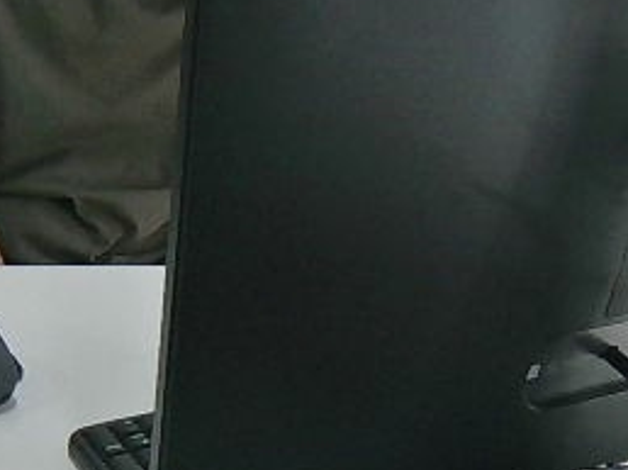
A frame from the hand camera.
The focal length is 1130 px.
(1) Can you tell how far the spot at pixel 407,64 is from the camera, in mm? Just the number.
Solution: 406
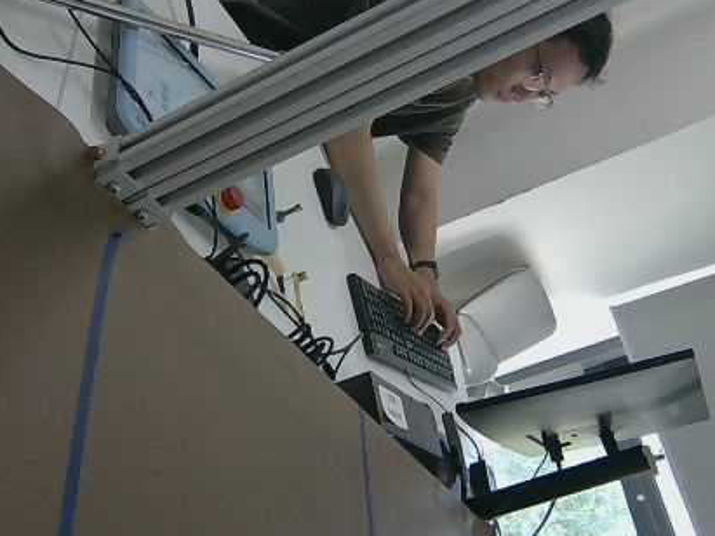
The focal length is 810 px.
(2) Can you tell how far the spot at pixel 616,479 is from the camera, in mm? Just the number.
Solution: 1256
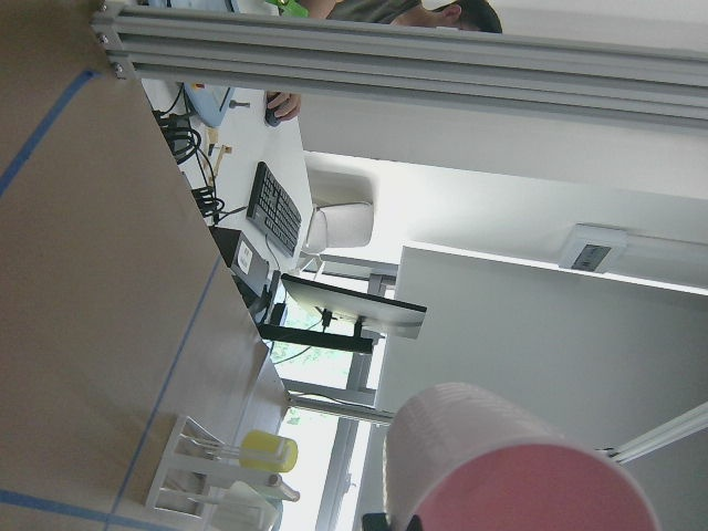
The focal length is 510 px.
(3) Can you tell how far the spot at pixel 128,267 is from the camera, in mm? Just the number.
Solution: 580
